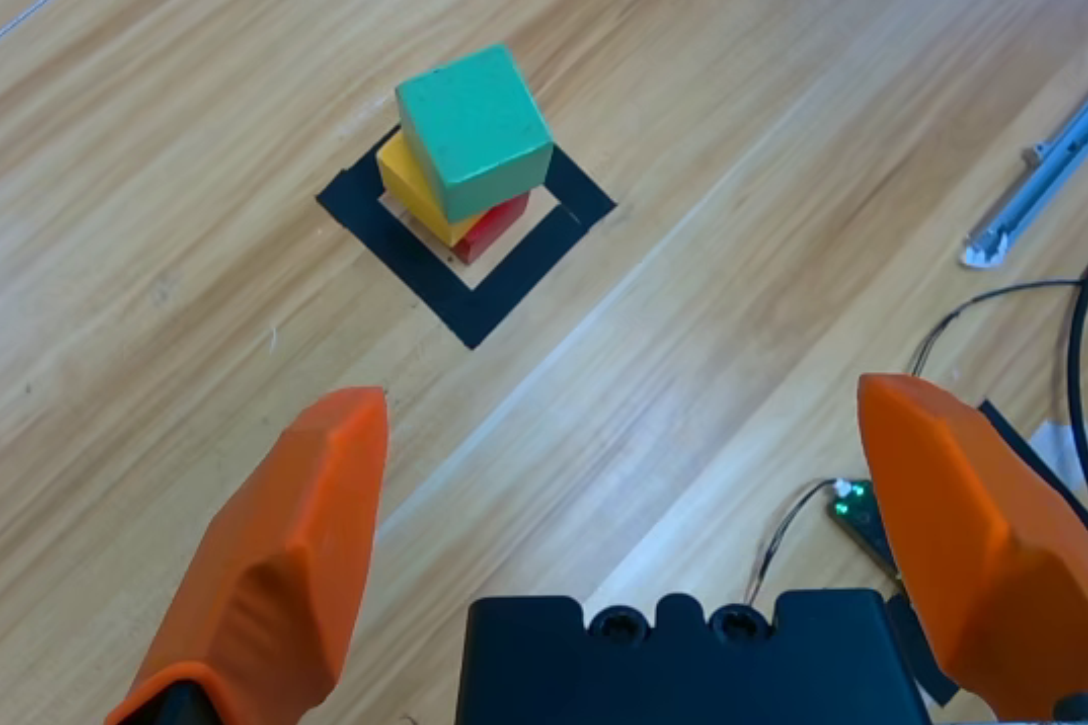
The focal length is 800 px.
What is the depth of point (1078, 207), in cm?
42.9
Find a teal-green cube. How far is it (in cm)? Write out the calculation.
Location: (477, 128)
Edges: (446, 65), (507, 200)
Span in pixels = sqrt((507 - 446)^2 + (200 - 65)^2) = 148 px
Actual span: about 5.1 cm
Distance = focal length * actual span / span in pixels = 800 * 5.1 / 148 = 27.6 cm
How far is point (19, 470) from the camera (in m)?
0.340
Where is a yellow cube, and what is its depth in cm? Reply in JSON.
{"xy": [400, 169], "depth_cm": 30.4}
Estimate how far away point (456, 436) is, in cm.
36.7
